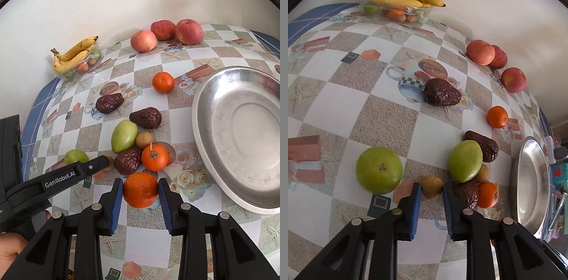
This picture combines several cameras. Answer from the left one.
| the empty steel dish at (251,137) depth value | 145 millimeters |
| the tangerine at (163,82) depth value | 204 millimeters |
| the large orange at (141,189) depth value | 111 millimeters |
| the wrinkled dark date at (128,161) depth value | 173 millimeters |
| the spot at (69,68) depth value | 358 millimeters |
